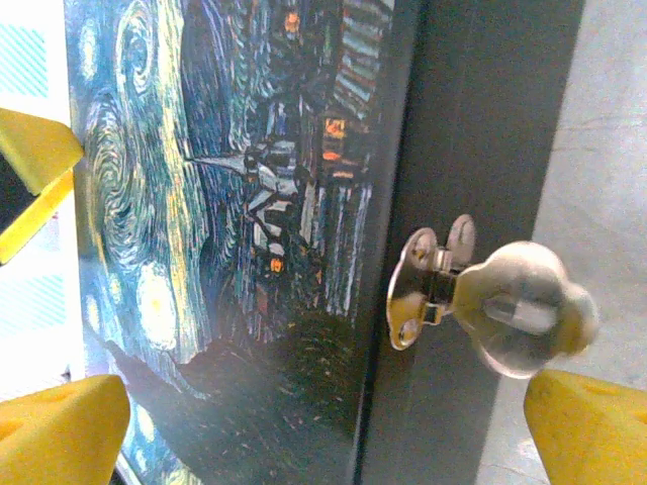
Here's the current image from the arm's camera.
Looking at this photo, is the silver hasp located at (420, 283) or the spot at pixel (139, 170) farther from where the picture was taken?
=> spot at pixel (139, 170)
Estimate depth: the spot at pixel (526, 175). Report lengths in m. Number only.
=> 0.109
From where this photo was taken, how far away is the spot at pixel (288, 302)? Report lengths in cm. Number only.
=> 8.6
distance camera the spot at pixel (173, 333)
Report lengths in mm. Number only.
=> 128
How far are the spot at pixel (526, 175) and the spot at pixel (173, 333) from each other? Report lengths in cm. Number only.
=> 11.6
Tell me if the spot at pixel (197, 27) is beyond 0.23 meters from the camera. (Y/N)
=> N
